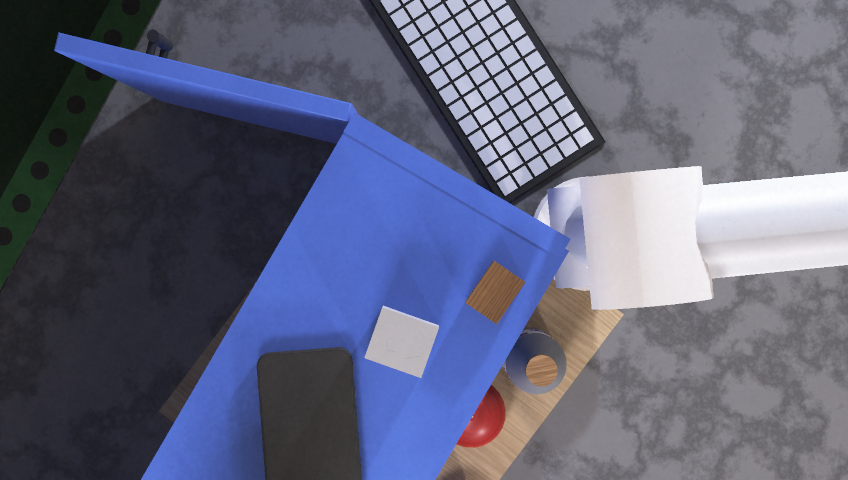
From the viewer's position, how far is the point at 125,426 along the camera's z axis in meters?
2.190

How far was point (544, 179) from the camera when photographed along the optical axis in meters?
2.175

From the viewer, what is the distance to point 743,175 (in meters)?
2.188

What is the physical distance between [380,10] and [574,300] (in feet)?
1.211

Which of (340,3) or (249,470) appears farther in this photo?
(340,3)

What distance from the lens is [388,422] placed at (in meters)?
1.544

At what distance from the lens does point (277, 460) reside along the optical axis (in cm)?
153.6

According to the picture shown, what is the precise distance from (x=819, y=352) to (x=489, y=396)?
1.180ft

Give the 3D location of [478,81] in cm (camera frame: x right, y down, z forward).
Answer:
(5.7, -16.7, 217.1)

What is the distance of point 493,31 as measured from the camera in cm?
217.0

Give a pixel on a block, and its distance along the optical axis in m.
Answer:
(402, 341), 1.512 m

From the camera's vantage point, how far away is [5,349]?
2.190 meters

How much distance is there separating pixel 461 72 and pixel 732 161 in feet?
0.995

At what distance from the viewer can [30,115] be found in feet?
8.928

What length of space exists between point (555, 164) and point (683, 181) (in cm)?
67.3

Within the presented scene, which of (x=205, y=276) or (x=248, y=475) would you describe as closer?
(x=248, y=475)

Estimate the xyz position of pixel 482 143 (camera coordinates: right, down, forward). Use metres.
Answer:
(0.062, -0.102, 2.171)
